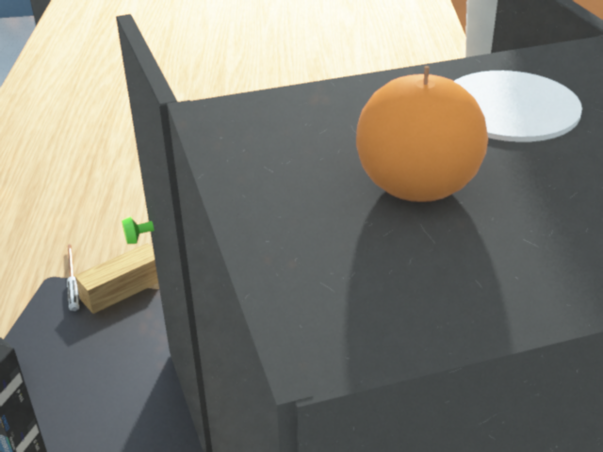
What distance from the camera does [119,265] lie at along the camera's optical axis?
103.7 centimetres

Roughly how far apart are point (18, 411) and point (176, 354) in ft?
0.620

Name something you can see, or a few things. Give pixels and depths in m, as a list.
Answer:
- screwdriver [72, 284]: 1.047 m
- block [117, 278]: 1.020 m

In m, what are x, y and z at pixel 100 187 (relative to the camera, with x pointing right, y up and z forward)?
(-0.303, 0.057, 1.248)

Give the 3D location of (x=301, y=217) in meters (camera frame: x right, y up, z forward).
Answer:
(0.000, 0.005, 0.475)

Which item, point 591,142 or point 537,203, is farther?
point 591,142

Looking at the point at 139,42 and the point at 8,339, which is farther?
the point at 8,339

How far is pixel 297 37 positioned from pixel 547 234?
127.8cm

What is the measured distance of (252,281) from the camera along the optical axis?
0.430 m

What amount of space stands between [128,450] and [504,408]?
54.5 cm

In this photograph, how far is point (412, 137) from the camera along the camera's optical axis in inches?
17.36

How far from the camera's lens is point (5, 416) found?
72.6 cm

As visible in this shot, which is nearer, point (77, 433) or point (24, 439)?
point (24, 439)

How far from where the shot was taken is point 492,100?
0.574 metres

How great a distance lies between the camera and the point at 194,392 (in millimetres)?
799

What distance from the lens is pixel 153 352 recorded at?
0.967m

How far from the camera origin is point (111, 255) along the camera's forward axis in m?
1.117

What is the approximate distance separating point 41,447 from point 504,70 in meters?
0.546
